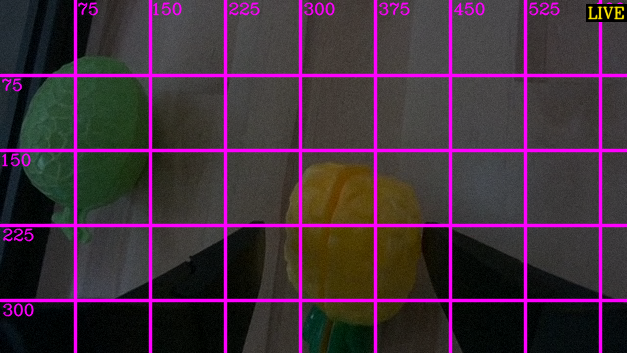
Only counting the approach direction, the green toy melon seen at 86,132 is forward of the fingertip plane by 1.1 in.
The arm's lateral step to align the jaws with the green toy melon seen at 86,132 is 4.0 in left.
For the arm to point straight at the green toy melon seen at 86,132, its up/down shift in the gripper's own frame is 1.2 in up.
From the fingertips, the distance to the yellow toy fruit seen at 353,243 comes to 0.5 in.
